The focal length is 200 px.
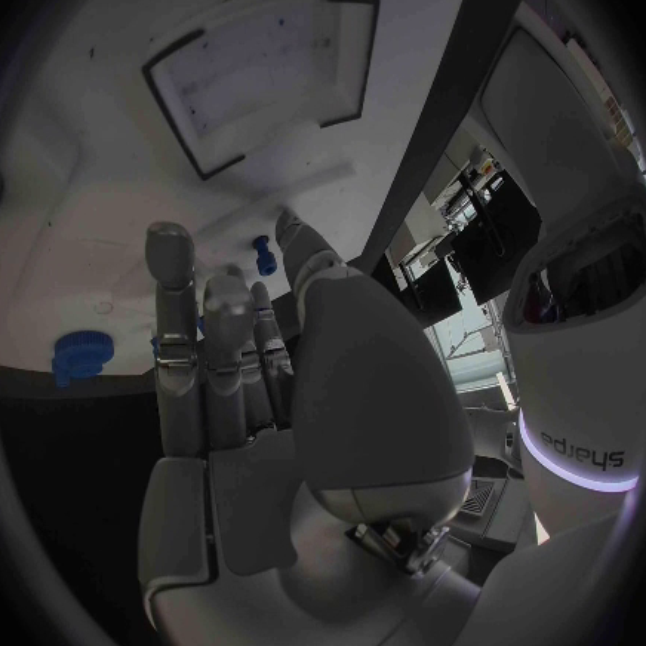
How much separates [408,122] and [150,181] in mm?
148

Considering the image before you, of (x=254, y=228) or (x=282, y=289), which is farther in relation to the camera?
(x=282, y=289)

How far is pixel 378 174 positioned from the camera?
134mm

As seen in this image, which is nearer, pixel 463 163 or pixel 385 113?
pixel 385 113

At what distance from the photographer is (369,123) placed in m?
0.09

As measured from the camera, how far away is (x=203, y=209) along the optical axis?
0.09 m

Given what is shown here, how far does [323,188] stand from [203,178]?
0.254ft

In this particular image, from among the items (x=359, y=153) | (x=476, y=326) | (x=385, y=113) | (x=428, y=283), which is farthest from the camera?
(x=476, y=326)

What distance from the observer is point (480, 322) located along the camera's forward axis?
2.52m

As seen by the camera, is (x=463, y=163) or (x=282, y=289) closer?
(x=282, y=289)

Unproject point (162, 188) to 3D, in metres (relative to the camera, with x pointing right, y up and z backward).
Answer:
(-0.072, 0.048, -0.064)

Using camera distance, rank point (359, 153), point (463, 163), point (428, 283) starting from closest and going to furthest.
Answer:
point (359, 153)
point (463, 163)
point (428, 283)

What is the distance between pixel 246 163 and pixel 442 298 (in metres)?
1.55

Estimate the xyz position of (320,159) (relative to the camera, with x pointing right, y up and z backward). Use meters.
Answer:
(0.000, 0.074, -0.098)

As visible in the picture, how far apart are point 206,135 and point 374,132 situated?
0.10 m

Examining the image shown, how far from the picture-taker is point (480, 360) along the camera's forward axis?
2.73 meters

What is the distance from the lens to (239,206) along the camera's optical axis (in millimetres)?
101

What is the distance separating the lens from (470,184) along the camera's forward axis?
2.362 feet

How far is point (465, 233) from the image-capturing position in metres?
0.90

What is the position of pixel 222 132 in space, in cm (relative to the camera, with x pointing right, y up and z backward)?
(-3.1, 4.9, -4.7)

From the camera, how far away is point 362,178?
0.427 ft

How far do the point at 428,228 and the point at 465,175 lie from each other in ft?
1.89

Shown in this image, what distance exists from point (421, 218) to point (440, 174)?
1.689ft
